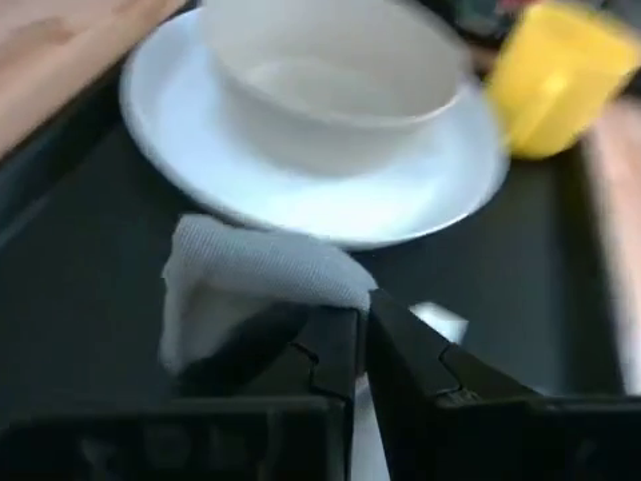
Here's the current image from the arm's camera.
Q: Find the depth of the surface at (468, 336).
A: around 24.1 centimeters
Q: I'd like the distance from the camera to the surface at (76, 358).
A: around 19.4 centimeters
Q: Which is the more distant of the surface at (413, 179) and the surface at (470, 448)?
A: the surface at (413, 179)
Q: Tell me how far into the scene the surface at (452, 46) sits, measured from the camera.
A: around 29.2 centimeters
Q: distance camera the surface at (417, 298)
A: around 25.0 centimeters
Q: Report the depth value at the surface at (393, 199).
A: around 27.9 centimeters
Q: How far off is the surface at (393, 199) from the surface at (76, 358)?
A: around 19.3 centimeters
